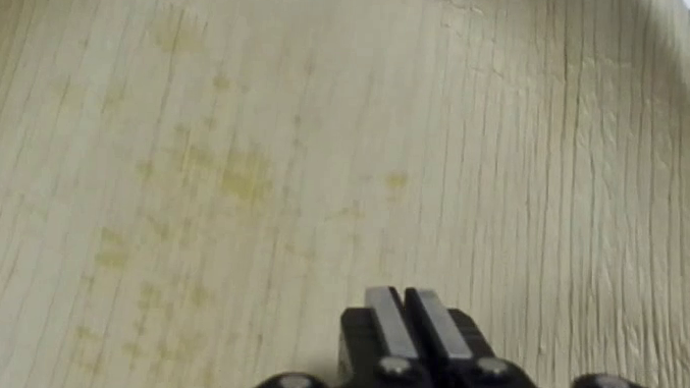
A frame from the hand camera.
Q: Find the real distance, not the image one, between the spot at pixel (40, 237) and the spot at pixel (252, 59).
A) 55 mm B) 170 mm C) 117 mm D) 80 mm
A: D
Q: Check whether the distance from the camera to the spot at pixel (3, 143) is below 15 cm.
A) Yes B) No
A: B
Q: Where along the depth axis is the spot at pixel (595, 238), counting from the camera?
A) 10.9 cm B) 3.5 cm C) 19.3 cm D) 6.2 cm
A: C
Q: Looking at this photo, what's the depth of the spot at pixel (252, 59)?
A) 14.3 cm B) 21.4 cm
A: B
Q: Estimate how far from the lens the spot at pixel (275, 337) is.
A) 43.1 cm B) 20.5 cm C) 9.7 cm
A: B
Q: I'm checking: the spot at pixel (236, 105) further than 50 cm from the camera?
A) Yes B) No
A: B
